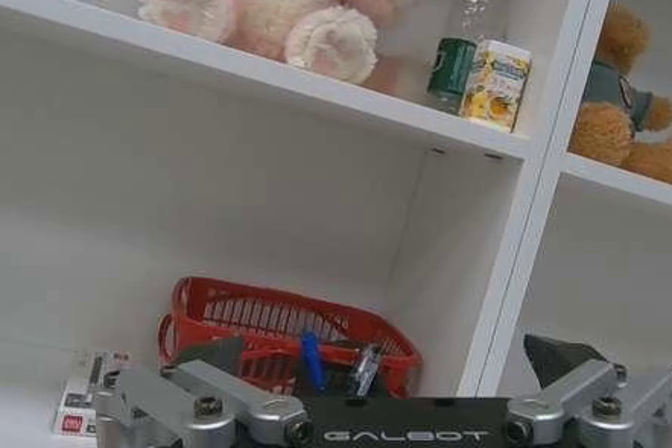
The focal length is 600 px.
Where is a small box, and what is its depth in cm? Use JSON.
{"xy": [500, 67], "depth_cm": 53.1}
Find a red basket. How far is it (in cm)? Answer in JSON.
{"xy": [209, 310], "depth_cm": 68.6}
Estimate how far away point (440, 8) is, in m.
0.720
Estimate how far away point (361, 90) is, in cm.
47.0
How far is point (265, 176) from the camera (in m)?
0.699
